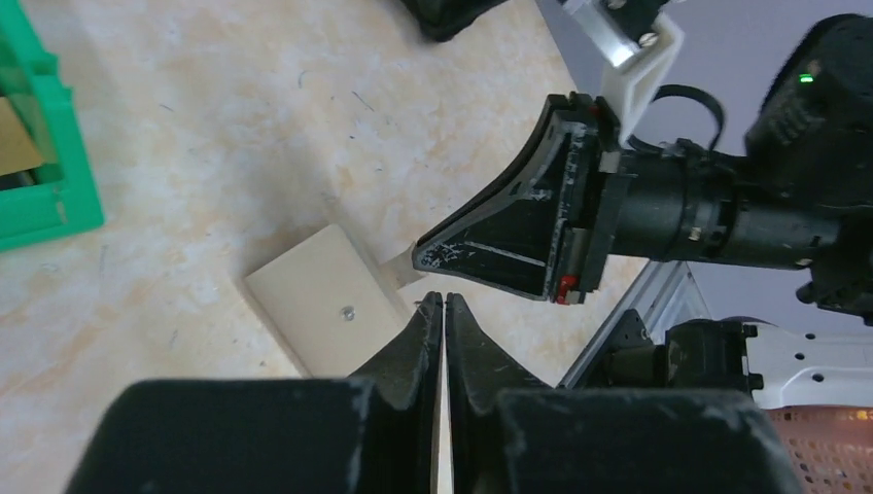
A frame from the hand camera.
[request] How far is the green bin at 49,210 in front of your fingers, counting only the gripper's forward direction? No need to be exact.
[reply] 0.06 m
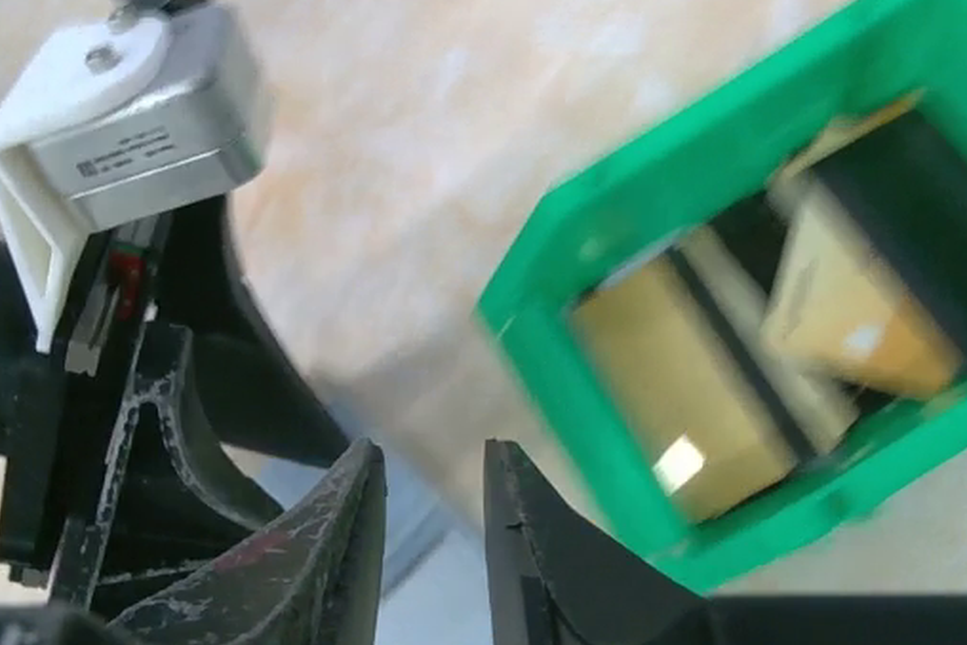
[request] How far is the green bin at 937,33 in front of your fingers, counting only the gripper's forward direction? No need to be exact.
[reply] 0.16 m
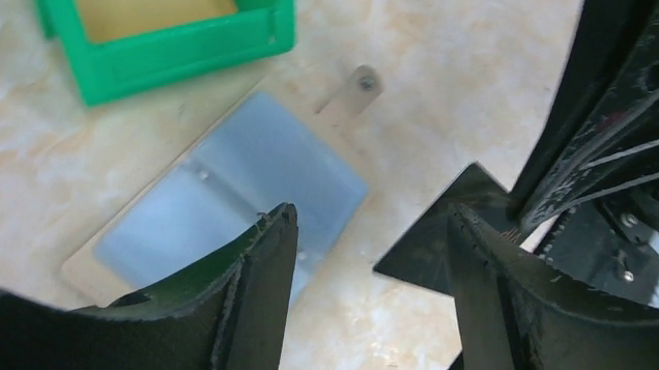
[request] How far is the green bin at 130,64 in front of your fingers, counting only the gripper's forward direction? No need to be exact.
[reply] 0.09 m
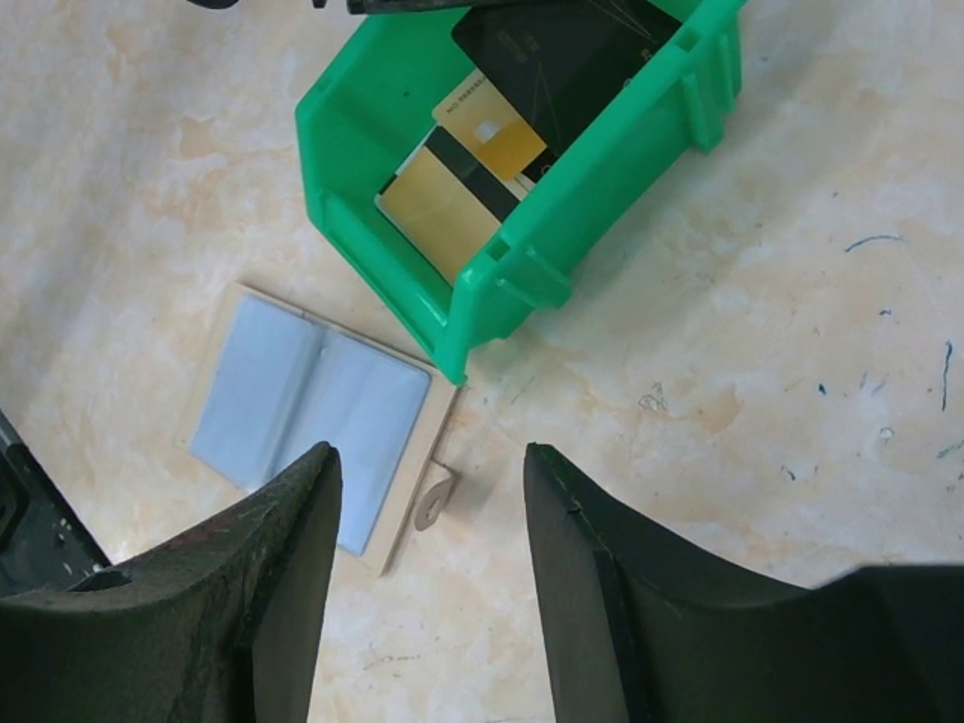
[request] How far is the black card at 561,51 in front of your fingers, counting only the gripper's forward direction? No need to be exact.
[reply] 0.17 m
